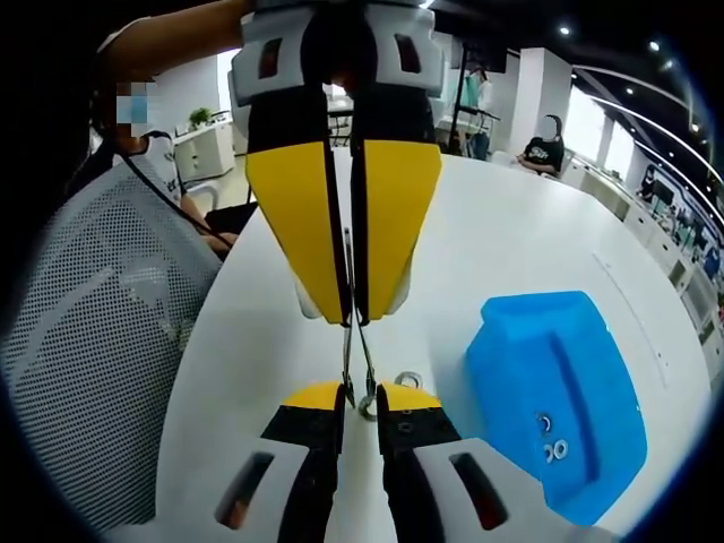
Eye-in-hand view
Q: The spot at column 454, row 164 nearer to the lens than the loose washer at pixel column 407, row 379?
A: No.
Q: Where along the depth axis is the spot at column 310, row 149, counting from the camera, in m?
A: 0.052 m.
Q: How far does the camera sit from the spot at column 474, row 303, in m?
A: 0.200 m.
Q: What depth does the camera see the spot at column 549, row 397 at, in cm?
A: 12.5 cm.
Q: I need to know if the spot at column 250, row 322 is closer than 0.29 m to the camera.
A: Yes.
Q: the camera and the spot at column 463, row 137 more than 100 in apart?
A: No.
